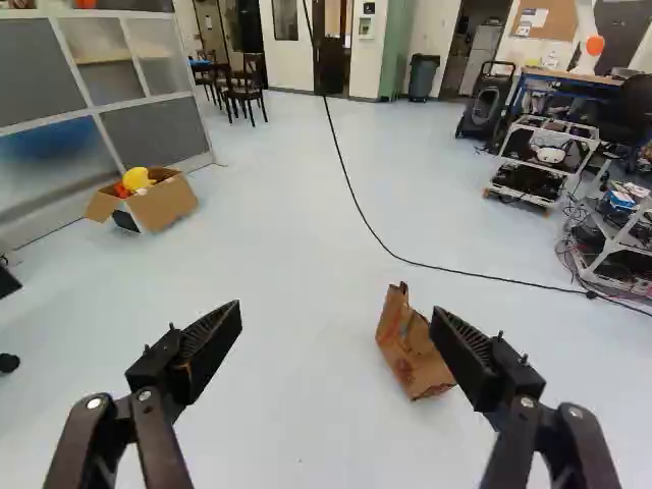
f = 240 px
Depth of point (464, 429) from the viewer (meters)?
0.85 m

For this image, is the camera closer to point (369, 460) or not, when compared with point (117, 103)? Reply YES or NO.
YES

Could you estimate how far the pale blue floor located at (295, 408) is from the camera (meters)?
0.90 m

